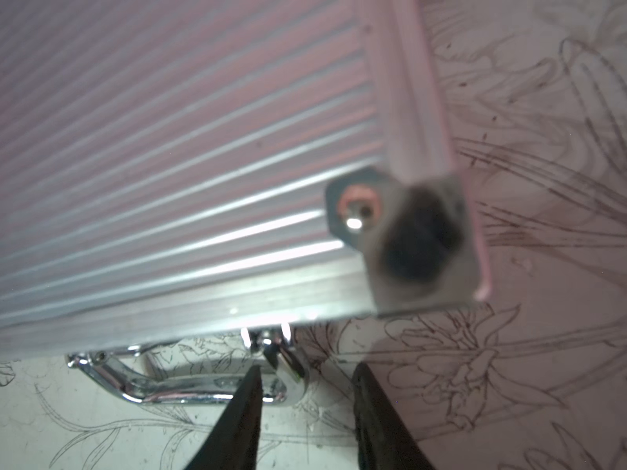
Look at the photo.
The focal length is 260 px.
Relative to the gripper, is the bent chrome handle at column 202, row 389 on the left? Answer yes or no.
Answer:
Yes
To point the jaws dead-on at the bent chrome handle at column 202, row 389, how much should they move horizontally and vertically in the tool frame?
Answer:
It's 4.9 centimetres to the left and 2.9 centimetres down.
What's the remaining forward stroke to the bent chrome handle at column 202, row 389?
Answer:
It's 1.6 centimetres.
